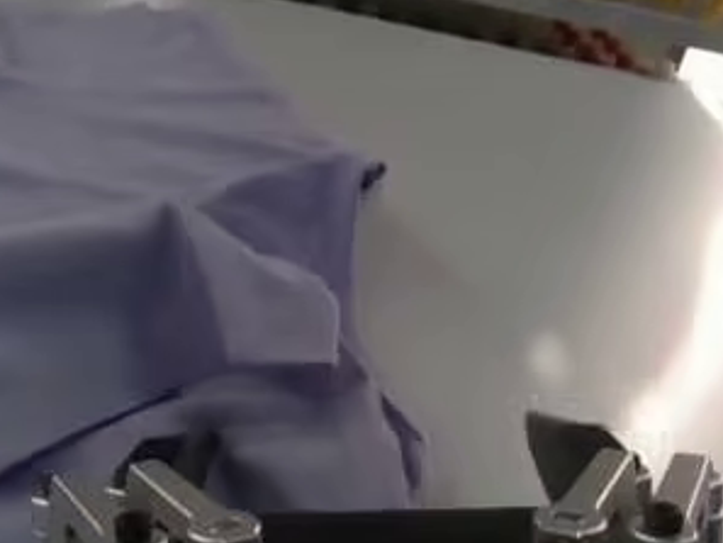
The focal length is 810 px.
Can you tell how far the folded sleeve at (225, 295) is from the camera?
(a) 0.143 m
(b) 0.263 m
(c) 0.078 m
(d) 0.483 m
(b)
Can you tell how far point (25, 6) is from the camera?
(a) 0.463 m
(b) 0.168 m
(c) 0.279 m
(a)
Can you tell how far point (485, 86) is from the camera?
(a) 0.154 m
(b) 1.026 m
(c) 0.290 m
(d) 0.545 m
(d)
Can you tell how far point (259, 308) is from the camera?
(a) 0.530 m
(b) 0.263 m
(b)
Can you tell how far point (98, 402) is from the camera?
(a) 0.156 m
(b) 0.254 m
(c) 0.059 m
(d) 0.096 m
(b)
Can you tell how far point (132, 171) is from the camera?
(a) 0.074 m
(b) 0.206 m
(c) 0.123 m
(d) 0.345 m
(d)
